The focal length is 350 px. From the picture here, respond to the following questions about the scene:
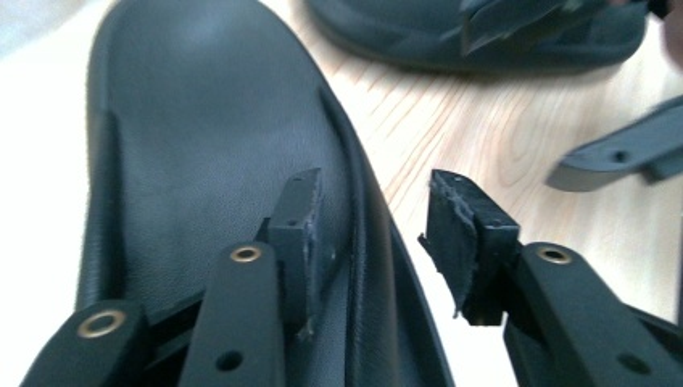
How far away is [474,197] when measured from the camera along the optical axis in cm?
8.6

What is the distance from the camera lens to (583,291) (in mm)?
60

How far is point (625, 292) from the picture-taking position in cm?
19.2

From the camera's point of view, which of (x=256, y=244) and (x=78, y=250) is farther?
(x=78, y=250)

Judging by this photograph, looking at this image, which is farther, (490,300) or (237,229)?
(237,229)

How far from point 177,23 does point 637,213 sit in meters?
0.275

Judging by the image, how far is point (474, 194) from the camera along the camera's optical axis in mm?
89

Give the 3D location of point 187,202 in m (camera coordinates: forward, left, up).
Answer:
(0.118, 0.052, -0.003)

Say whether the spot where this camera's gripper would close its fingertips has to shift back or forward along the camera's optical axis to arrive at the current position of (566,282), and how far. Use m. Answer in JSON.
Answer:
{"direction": "back", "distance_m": 0.049}

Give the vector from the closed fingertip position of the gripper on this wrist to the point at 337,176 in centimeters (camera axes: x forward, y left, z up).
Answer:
(2.7, 1.2, 0.9)

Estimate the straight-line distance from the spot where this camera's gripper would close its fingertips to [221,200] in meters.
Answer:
0.055

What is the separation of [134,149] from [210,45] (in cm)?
5.6

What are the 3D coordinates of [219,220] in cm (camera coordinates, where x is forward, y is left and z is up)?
(12.2, 4.2, -0.9)

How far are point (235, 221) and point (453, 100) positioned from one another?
0.472 feet

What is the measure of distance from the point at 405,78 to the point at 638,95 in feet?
0.661

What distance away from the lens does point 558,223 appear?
0.638 ft

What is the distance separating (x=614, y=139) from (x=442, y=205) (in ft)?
0.143

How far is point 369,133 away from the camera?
0.580ft

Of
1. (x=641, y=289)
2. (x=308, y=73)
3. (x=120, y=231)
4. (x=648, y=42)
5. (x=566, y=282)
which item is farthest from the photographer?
(x=648, y=42)

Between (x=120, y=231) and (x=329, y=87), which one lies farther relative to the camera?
(x=329, y=87)

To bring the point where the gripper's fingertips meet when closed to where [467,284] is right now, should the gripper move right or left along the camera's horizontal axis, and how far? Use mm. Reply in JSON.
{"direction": "right", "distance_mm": 19}

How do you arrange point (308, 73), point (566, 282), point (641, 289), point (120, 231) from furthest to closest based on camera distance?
1. point (641, 289)
2. point (308, 73)
3. point (120, 231)
4. point (566, 282)

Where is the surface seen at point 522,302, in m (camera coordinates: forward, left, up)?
(0.068, -0.035, -0.021)

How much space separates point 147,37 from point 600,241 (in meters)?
0.248

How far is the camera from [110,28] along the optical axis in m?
0.127

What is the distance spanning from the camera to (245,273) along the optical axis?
6.7 cm

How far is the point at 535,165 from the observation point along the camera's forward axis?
0.671ft
